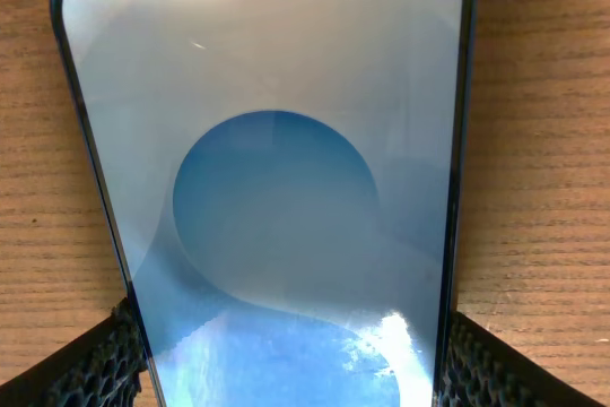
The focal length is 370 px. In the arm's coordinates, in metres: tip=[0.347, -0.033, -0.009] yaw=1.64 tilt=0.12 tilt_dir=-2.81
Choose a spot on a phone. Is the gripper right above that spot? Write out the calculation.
Phone: pixel (271, 109)
Spot straight below the gripper: (289, 333)
Offset right in the picture ≈ -0.004 m
Offset up in the picture ≈ 0.056 m
Picture right, in the arm's axes = (cos(yaw), sin(yaw)) = (cos(1.64), sin(1.64)) = (-0.069, 0.998)
Picture up, in the arm's axes = (-sin(yaw), cos(yaw)) = (-0.998, -0.069)
Move = offset right * picture right + offset up * picture up = -0.004 * (-0.069, 0.998) + 0.056 * (-0.998, -0.069) = (-0.056, -0.008) m
Goal = tip + move = (0.347, -0.033) + (-0.056, -0.008) = (0.291, -0.041) m
Length of the move = sqrt((-0.056)^2 + (-0.008)^2) = 0.057 m
Lined up (within 0.02 m)? 0.057 >= 0.02, so no
